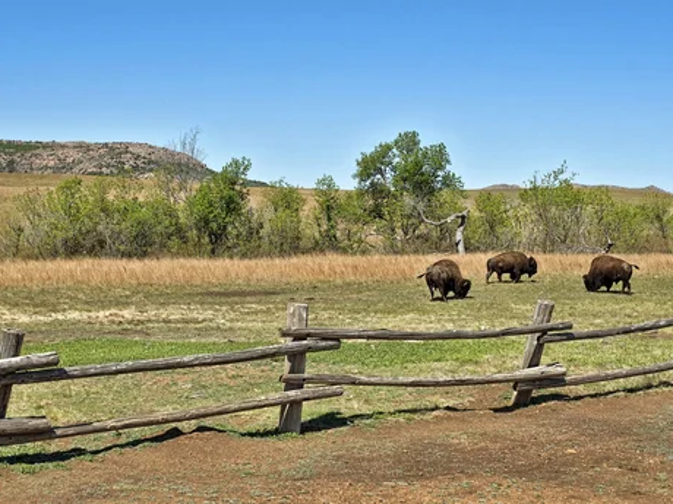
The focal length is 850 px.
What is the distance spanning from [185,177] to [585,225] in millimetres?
25585

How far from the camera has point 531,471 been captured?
8.53 meters

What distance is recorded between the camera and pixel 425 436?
400 inches

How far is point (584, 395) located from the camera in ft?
41.2

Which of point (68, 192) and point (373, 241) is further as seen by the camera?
point (373, 241)

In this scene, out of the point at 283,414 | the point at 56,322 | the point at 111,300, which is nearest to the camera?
the point at 283,414

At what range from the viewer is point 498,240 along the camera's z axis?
53.7 metres

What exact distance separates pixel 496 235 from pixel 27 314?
35.6 meters

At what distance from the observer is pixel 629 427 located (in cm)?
1045

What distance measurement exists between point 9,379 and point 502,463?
519 cm

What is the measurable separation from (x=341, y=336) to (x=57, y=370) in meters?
3.43

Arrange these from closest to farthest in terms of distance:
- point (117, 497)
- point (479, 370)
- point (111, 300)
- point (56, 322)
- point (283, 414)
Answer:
point (117, 497) → point (283, 414) → point (479, 370) → point (56, 322) → point (111, 300)

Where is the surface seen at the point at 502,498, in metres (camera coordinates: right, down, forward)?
(1.49, 2.22, 7.59)

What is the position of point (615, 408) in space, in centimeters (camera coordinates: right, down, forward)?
(388, 218, 1172)

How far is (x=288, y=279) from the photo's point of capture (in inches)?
1395

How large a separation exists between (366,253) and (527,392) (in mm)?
40161

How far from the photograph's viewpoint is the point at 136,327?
21.4 metres

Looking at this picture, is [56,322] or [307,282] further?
[307,282]

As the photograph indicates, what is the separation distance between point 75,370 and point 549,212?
46141mm

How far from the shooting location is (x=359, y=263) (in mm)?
36706

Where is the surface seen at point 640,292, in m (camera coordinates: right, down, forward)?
(10.54, 1.42, 29.17)

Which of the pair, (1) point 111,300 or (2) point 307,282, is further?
(2) point 307,282

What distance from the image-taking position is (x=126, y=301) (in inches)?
1093
